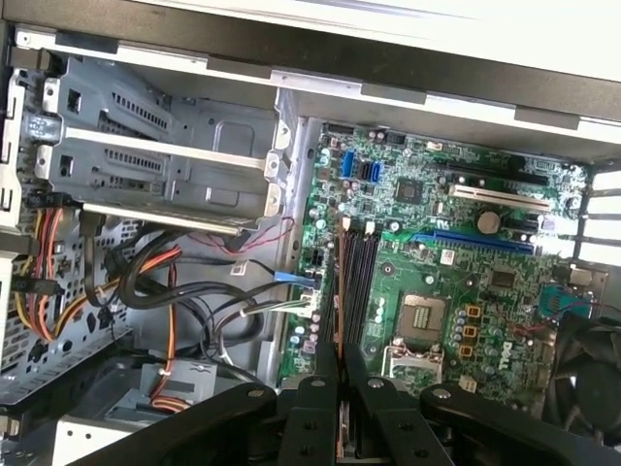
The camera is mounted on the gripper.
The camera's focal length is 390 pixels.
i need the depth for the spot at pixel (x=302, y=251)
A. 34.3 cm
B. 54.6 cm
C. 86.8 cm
A.
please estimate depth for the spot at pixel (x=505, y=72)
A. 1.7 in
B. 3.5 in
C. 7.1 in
C.
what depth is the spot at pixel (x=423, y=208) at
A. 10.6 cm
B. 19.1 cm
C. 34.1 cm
C.
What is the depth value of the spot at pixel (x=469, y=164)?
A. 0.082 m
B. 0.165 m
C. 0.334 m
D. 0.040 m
C.
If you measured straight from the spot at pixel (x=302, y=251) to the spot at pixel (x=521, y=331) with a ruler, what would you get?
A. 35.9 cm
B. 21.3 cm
B.
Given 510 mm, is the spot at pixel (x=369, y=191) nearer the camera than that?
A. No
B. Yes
B.
